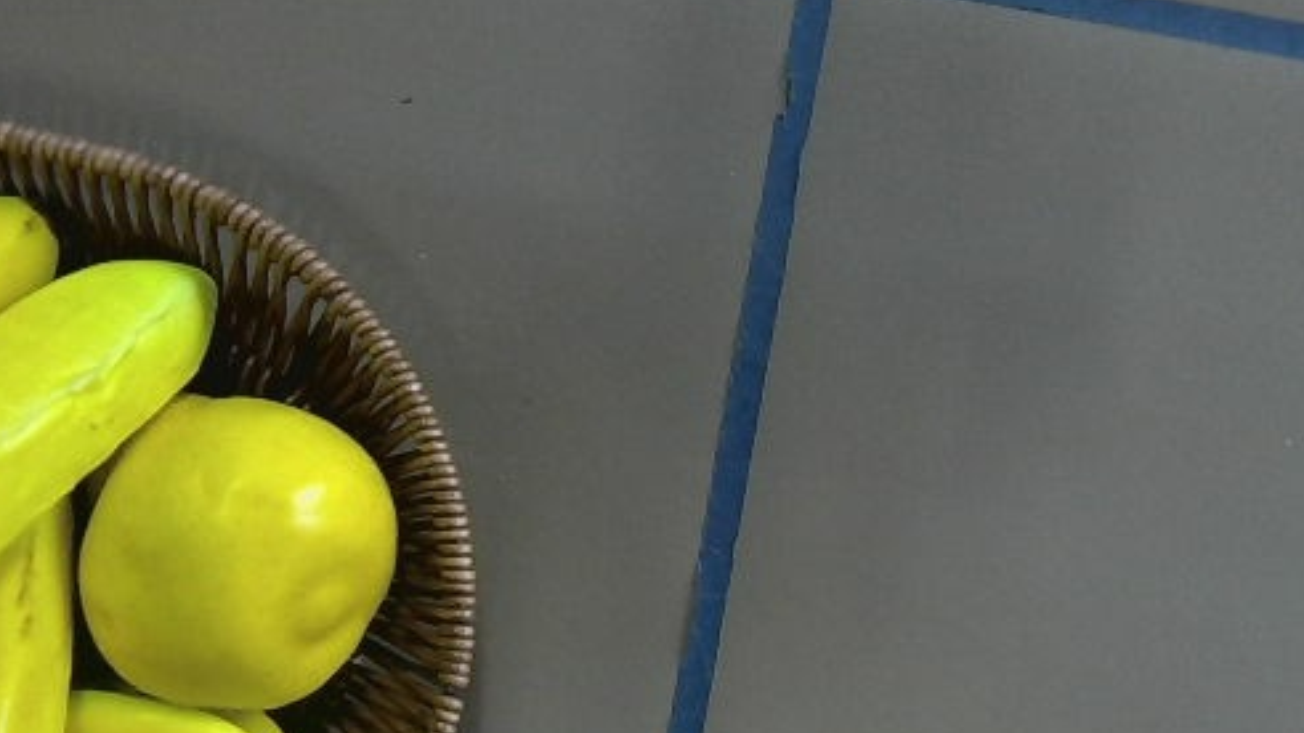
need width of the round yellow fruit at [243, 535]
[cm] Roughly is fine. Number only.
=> 7
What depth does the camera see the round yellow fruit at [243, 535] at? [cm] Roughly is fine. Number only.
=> 28
